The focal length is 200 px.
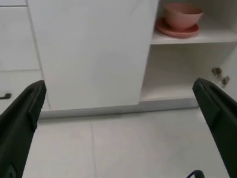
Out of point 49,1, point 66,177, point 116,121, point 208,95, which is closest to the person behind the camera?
point 208,95

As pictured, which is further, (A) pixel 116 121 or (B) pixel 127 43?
(A) pixel 116 121

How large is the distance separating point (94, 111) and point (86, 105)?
99 millimetres

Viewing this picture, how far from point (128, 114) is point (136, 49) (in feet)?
1.17

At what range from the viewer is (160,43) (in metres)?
0.74

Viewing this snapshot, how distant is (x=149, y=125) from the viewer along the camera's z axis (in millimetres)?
924

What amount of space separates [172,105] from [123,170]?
410 millimetres

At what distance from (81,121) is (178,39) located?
54.1 centimetres

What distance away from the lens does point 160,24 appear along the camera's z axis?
801 mm

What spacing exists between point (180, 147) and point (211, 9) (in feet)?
2.07

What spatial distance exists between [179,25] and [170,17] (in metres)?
0.04

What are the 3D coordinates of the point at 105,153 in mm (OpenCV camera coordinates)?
(-54, 270, 808)

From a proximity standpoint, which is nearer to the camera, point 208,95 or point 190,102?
point 208,95

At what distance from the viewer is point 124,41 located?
68.3 cm

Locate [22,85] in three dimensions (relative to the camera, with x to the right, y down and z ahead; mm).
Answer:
(-357, -14, 710)

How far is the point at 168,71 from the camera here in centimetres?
105.5

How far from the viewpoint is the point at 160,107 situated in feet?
3.23

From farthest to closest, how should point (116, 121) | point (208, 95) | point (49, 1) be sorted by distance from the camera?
1. point (116, 121)
2. point (49, 1)
3. point (208, 95)

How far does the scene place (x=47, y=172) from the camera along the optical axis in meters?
0.73

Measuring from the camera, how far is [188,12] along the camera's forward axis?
0.83 meters

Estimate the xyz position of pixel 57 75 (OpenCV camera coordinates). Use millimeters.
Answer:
(-226, -48, 713)

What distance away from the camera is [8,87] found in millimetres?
709
